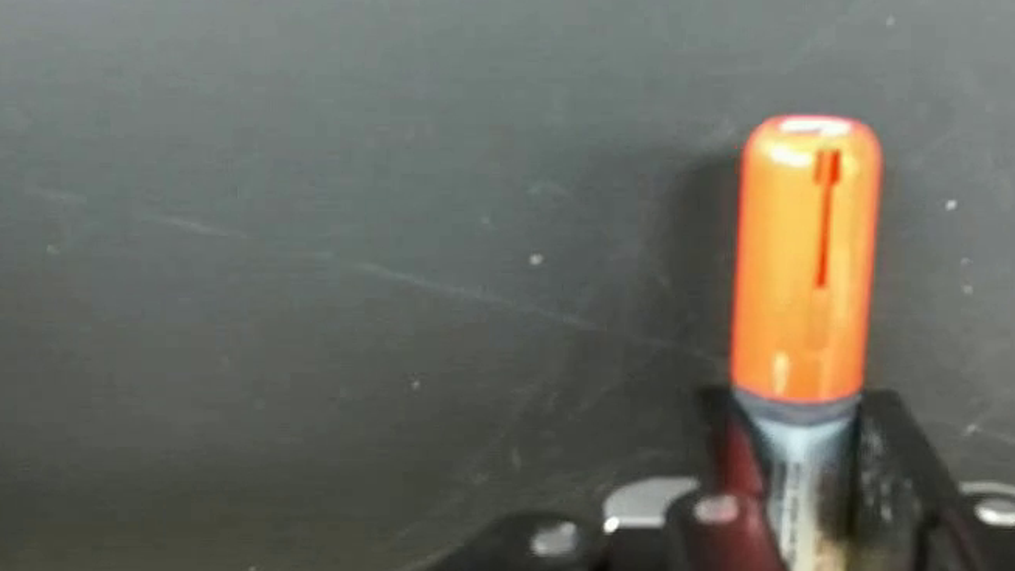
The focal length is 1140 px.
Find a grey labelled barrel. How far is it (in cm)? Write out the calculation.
Location: (806, 474)
Edge pixels: (730, 367), (863, 375)
Apparent size = √((863 - 730)² + (375 - 367)²) = 133 px
Actual size ≈ 1.9 cm
Depth = focal length × actual size / apparent size = 1140 × 1.9 / 133 = 16.3 cm
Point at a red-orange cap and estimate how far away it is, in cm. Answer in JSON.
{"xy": [806, 258], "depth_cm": 15.1}
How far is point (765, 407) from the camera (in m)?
0.160
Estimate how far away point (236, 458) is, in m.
0.188
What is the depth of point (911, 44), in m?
0.169
